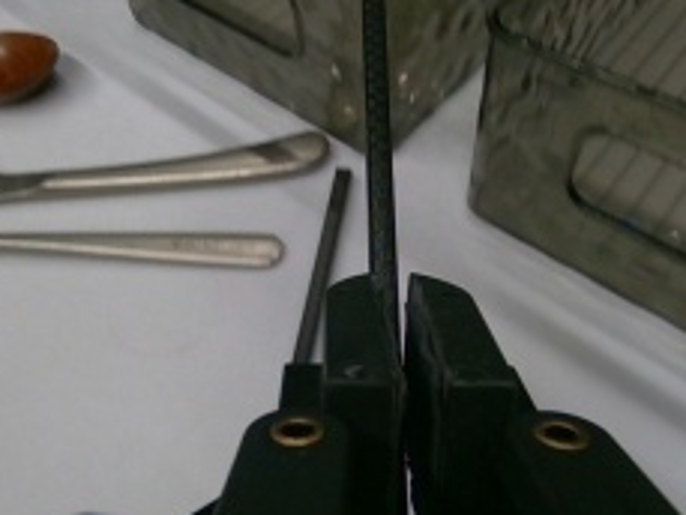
Operator: What depth would a depth sensor at the camera report for the point at (175,312)? In m, please.
Robot: From the viewpoint of this photo, the point at (175,312) is 0.214 m away.
Operator: what depth is the point at (124,354) at
In m, please.
Robot: Seen from the camera, the point at (124,354) lies at a depth of 0.207 m.
Operator: Range to the point at (546,267)? In m, please.
Robot: The camera is separated from the point at (546,267) by 0.216 m.
Operator: Distance of the point at (16,64) from camera < 0.37 m?
Robot: Yes
Operator: Estimate the distance from the camera to the point at (184,160). In m, please.
Robot: Looking through the camera, the point at (184,160) is about 0.246 m away.
